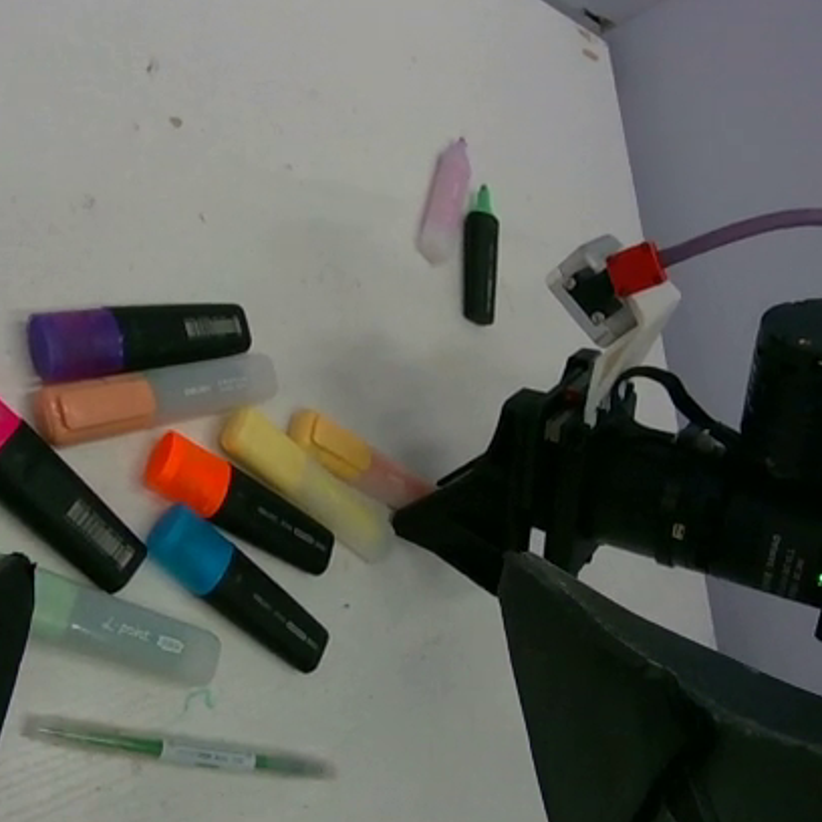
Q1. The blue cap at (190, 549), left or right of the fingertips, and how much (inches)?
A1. left 1.7 inches

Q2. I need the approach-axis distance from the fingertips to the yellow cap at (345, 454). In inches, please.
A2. 6.8 inches

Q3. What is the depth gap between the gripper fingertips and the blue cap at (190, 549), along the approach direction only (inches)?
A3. 3.9 inches

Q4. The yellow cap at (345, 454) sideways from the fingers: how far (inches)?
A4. right 0.9 inches

